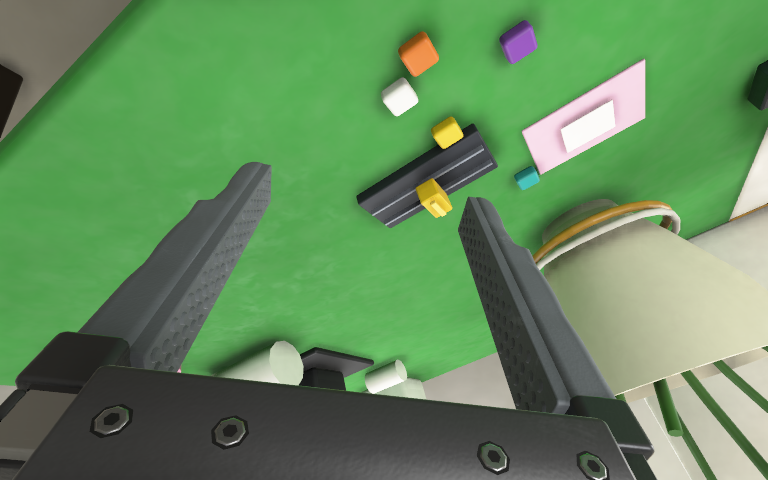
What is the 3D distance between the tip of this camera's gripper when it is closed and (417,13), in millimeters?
282

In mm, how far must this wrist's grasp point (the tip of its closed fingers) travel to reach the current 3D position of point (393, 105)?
290

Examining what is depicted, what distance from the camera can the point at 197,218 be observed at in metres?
0.115

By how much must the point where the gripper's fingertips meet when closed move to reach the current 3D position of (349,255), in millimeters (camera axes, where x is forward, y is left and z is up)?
(523, 54, -44)

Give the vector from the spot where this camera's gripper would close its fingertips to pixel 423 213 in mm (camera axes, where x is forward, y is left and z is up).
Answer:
(474, -70, 25)

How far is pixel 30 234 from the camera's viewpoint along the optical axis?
47.3cm

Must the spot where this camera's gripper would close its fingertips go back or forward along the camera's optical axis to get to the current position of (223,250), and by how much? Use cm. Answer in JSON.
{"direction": "back", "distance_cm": 5.5}

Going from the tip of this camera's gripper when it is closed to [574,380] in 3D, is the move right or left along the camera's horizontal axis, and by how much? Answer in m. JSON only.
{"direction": "right", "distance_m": 0.047}

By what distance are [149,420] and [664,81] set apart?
0.665 m

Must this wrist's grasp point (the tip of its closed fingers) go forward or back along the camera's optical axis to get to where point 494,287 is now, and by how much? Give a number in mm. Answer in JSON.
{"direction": "back", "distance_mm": 46}

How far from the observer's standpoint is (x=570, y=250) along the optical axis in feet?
2.287

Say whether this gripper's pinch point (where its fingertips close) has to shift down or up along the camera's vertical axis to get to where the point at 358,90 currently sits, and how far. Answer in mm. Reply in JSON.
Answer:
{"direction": "up", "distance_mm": 141}

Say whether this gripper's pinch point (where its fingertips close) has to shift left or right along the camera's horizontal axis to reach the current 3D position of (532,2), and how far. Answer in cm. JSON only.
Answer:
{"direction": "right", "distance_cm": 15.1}

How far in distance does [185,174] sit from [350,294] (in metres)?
0.435

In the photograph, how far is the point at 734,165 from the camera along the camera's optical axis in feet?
2.524

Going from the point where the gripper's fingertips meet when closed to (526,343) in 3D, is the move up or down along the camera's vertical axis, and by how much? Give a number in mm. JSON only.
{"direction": "down", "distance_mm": 43}

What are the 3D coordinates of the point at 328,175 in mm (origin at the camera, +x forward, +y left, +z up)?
(516, 72, 84)

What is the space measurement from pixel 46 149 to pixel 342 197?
322mm

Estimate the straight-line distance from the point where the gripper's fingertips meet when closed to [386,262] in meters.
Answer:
0.579

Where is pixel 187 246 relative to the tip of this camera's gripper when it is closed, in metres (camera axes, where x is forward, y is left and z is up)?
(-0.065, 0.044, -0.019)
